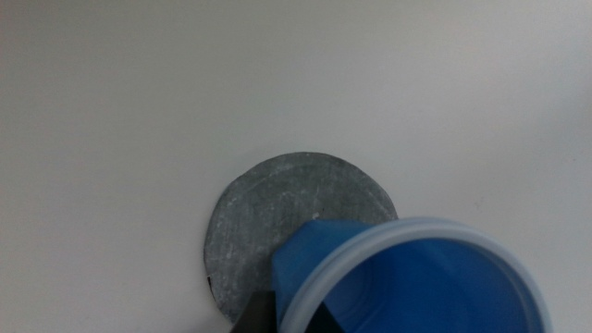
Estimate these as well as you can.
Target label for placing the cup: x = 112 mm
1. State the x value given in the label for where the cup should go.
The x value given for the cup is 112 mm.
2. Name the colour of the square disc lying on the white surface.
It's round, and grey.
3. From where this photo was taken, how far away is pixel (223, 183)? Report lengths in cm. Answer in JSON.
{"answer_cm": 18.5}
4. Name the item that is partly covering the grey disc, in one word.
Cup
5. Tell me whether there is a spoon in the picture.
No, there is no spoon in the picture.
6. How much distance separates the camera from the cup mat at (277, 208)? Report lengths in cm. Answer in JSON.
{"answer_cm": 18.1}
